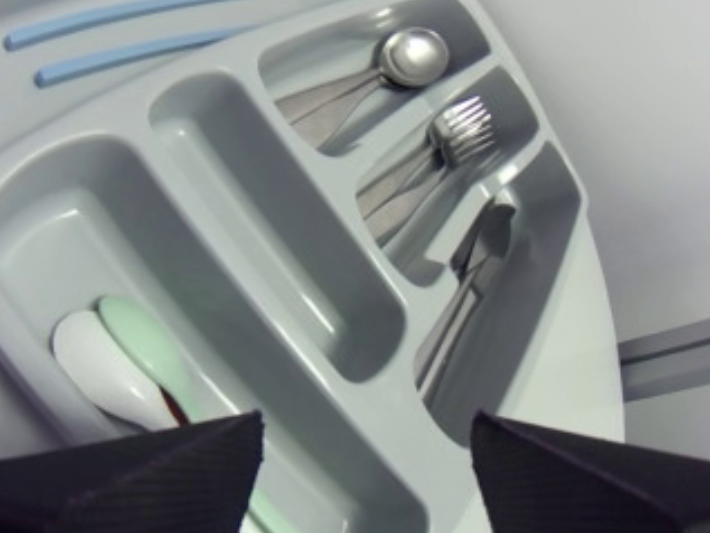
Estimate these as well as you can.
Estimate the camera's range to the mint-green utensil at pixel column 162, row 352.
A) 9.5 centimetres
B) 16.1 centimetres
B) 16.1 centimetres
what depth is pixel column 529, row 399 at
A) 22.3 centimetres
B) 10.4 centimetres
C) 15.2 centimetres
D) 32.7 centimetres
D) 32.7 centimetres
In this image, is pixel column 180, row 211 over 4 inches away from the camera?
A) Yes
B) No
A) Yes
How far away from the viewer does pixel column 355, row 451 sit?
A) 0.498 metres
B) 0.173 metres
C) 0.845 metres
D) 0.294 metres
B) 0.173 metres
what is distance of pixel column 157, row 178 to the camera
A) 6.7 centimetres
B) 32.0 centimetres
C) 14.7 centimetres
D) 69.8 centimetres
C) 14.7 centimetres
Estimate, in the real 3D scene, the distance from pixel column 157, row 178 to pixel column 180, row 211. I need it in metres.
0.013 metres
